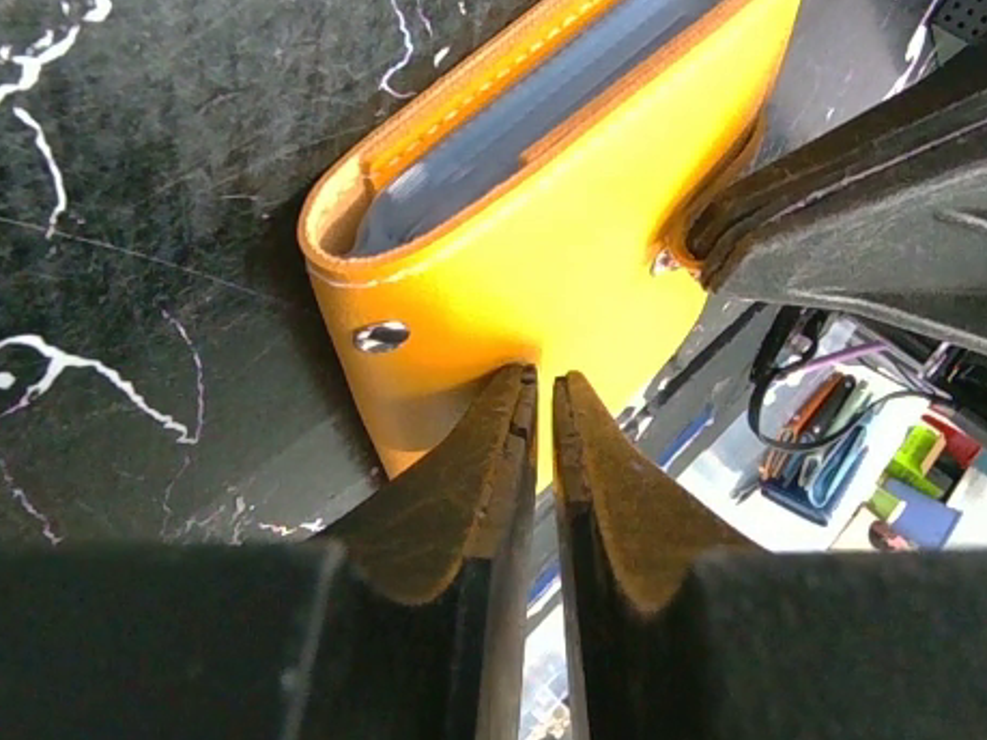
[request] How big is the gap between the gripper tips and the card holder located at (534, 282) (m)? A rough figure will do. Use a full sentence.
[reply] The gap between the jaw tips and the card holder located at (534, 282) is about 0.03 m.
